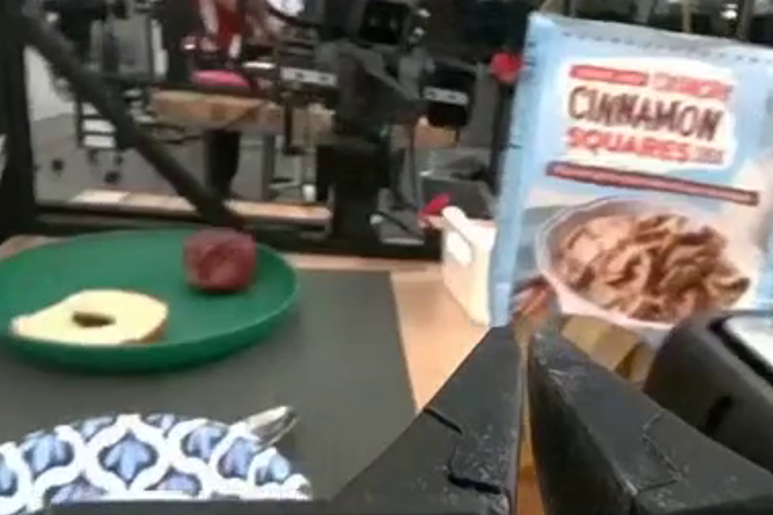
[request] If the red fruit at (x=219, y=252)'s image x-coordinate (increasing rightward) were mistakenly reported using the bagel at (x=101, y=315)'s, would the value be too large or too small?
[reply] too small
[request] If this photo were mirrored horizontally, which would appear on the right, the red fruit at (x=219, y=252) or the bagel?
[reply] the bagel
